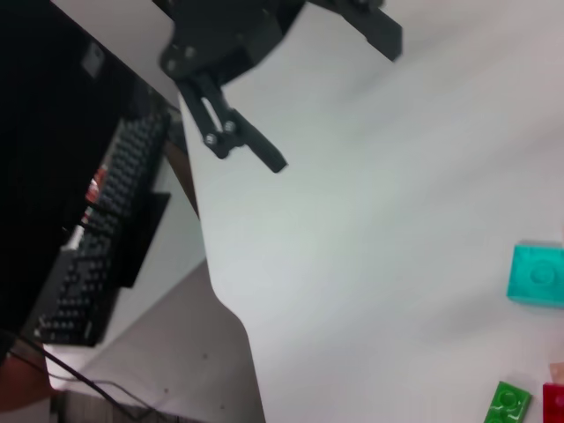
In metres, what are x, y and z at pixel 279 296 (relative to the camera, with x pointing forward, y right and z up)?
(0.403, -0.006, -0.062)

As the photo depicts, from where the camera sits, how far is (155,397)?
93.1cm

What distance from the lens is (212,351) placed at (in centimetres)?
89.3

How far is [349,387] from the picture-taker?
1.110 ft

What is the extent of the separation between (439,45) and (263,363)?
0.28m

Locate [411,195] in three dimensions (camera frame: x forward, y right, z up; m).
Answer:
(0.377, 0.087, 0.014)

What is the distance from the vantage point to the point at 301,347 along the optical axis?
37.1 centimetres

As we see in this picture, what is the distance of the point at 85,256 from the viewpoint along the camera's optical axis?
871mm

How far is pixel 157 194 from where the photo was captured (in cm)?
89.3

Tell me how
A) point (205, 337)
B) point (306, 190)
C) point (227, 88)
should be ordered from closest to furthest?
point (306, 190) < point (227, 88) < point (205, 337)

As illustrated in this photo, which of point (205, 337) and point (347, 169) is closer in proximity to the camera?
point (347, 169)

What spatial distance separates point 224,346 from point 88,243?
281mm

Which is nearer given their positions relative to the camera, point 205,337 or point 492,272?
point 492,272

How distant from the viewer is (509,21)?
1.306 ft

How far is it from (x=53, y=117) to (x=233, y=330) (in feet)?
1.39

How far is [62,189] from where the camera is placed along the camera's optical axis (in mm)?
788

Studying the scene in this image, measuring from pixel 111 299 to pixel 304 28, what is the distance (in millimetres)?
515

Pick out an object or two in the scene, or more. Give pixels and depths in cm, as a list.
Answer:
- teal block (538, 276): 29.7 cm
- green block (510, 404): 27.9 cm
- keyboard (101, 239): 86.7 cm
